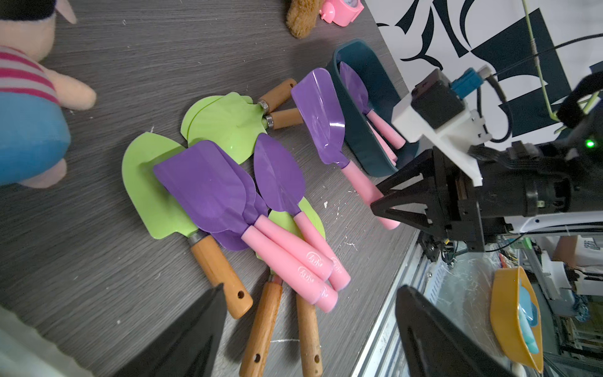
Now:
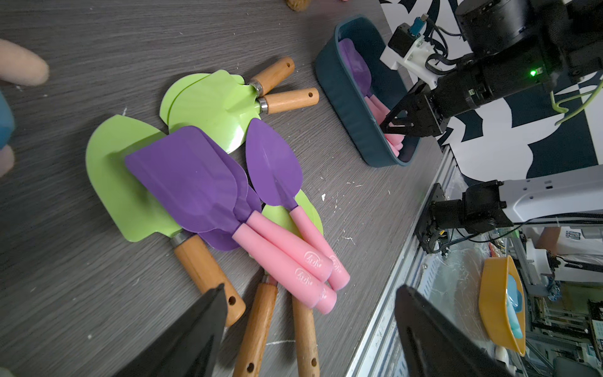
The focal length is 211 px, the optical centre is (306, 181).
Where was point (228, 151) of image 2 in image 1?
[238, 162]
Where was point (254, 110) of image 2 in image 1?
[261, 126]
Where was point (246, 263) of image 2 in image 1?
[254, 263]
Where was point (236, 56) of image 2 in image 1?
[245, 79]
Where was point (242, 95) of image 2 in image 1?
[251, 113]
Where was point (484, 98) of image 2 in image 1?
moved
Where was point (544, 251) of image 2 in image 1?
[561, 263]
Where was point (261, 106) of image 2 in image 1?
[267, 122]
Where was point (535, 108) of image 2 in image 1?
[534, 118]
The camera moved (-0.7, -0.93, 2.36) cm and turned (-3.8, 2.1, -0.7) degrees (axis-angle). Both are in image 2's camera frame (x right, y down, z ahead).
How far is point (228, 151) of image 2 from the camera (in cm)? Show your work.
Same point in image 1: (238, 162)
Lens distortion: small
With the camera's turn undone = (238, 162) rotated by (3.8, -2.1, 0.7) degrees = (229, 147)
Parallax in y = 147 - 151 = -4 px, too small to triangulate
Estimated depth ≈ 22.9 cm
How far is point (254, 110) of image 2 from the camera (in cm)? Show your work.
Same point in image 1: (261, 126)
Lens distortion: small
With the camera's turn undone = (261, 126) rotated by (3.8, -2.1, 0.7) degrees = (253, 110)
Parallax in x = 253 - 254 = -1 px, too small to triangulate
Estimated depth ≈ 24.7 cm
